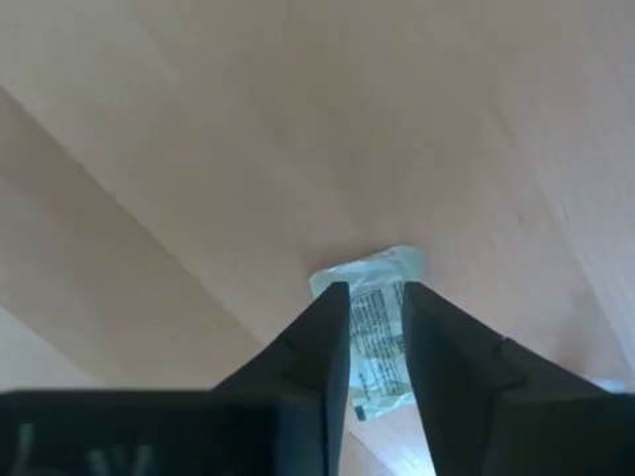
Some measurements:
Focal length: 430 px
The surface at [593, 191] lies at roughly 5 inches from the camera.
The surface at [221, 370] lies at roughly 5 inches from the camera.
The surface at [502, 300] lies at roughly 5 inches from the camera.
The surface at [281, 156] lies at roughly 4 inches from the camera.
The surface at [318, 127] lies at roughly 4 inches from the camera.
